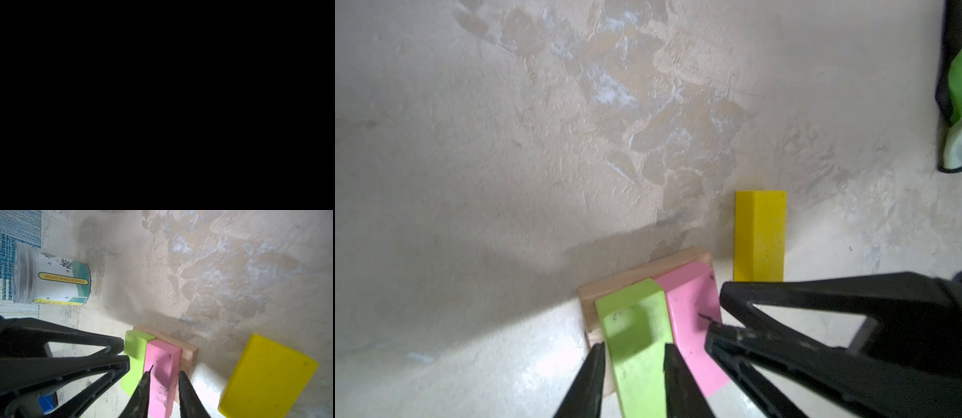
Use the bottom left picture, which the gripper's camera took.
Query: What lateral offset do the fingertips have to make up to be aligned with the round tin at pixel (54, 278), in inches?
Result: Maybe 6.5 inches to the left.
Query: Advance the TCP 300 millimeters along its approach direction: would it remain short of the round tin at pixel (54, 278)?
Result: nope
